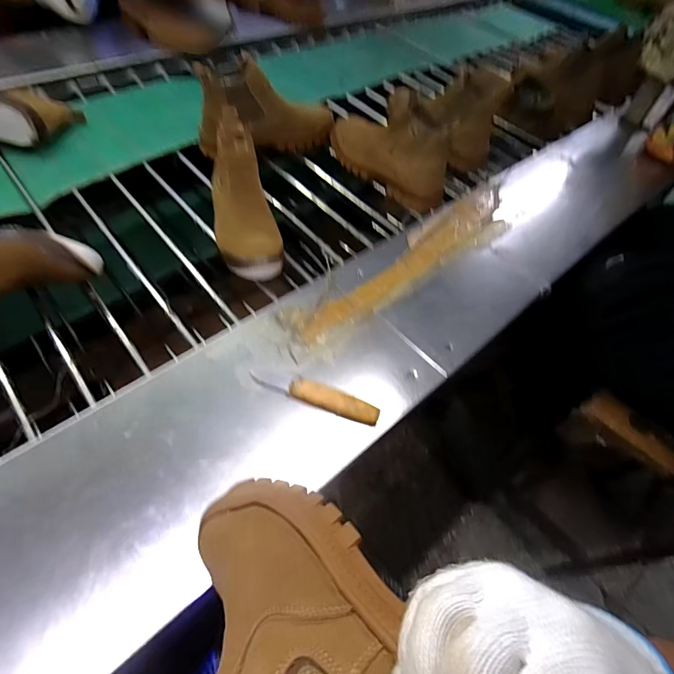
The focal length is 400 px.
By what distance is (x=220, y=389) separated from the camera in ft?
1.582

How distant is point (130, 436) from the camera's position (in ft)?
1.445

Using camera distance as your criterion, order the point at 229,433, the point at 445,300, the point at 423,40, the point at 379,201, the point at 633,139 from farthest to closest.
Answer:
the point at 423,40 > the point at 633,139 > the point at 379,201 > the point at 445,300 > the point at 229,433

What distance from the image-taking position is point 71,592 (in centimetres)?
35.4

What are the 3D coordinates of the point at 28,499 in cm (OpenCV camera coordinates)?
(-30.6, 16.1, 39.6)

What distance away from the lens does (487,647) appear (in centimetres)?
16.0

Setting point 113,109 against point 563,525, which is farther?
point 563,525

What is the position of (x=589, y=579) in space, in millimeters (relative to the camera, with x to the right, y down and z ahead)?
(660, 634, 1048)

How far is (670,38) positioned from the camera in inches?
34.03

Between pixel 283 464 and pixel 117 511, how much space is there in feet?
0.553

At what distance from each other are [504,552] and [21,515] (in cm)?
110.3

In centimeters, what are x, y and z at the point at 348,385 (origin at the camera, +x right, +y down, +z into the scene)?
(1.5, 6.2, 51.2)

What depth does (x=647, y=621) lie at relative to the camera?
3.306 feet

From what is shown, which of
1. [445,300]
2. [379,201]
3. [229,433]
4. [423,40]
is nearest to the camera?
[229,433]

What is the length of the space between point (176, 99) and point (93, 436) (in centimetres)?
84.5

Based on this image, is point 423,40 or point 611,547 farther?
point 423,40

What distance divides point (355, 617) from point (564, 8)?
2.260 metres

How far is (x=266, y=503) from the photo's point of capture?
0.308 meters

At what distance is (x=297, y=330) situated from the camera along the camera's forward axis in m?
0.545

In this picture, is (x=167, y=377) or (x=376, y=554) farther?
(x=376, y=554)

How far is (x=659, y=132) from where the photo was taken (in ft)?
2.949

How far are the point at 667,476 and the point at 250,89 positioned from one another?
0.963m

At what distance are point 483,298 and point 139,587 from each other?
22.01 inches
